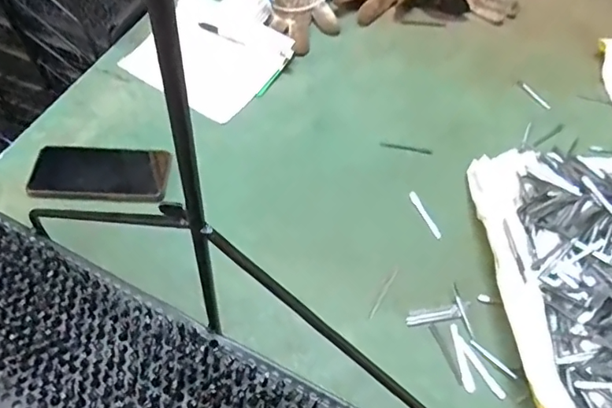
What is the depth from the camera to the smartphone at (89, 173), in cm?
61.4
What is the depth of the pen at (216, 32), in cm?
72.9
